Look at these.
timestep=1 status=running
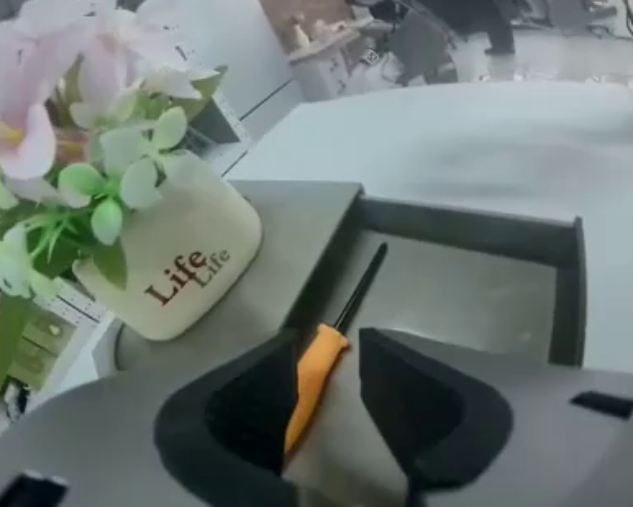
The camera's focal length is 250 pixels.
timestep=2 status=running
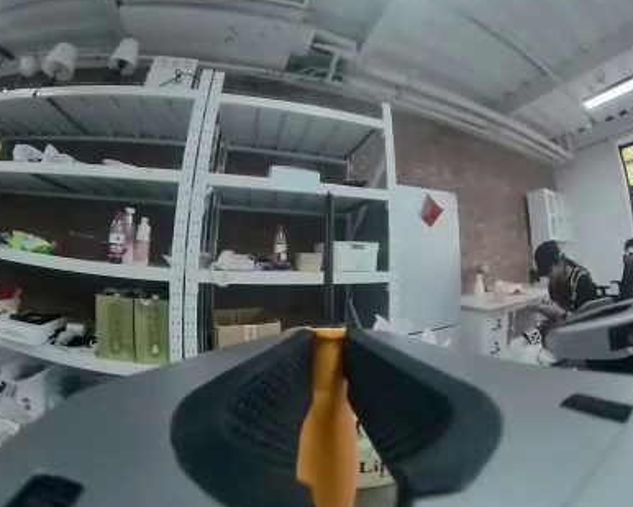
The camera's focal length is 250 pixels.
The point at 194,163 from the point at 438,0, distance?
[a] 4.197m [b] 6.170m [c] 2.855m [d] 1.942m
[d] 1.942m
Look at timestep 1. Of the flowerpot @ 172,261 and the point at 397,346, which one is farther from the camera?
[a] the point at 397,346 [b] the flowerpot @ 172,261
[b] the flowerpot @ 172,261
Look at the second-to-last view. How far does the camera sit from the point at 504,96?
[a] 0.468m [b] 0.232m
[b] 0.232m
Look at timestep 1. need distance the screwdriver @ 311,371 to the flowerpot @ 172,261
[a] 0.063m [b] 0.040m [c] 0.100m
[c] 0.100m
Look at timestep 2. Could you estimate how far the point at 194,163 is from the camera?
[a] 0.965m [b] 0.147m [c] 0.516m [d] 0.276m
[a] 0.965m
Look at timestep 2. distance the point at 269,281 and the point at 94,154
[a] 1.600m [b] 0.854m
[a] 1.600m
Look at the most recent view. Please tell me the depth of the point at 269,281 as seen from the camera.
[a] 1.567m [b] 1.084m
[b] 1.084m
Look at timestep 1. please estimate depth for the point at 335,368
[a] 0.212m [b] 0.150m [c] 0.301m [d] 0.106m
[b] 0.150m
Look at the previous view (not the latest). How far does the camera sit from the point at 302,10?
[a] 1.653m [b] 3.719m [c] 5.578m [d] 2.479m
[a] 1.653m
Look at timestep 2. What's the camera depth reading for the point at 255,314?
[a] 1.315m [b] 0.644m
[a] 1.315m
